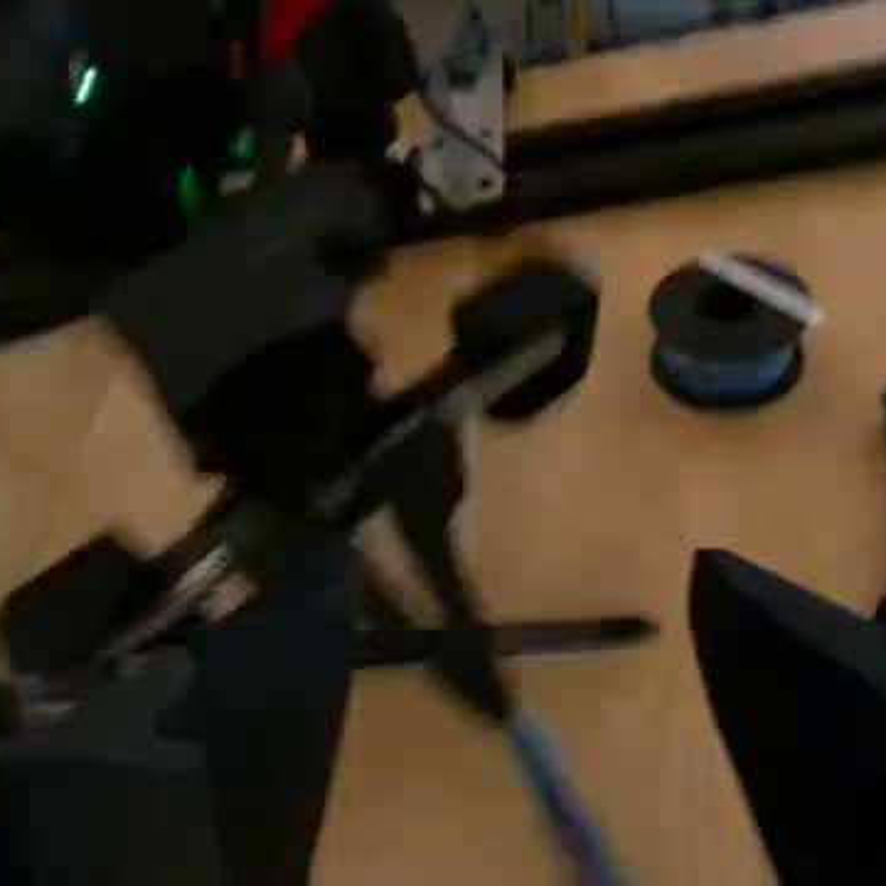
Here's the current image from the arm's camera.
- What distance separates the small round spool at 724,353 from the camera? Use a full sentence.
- The small round spool at 724,353 has a depth from the camera of 32.8 cm.
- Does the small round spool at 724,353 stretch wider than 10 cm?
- No.
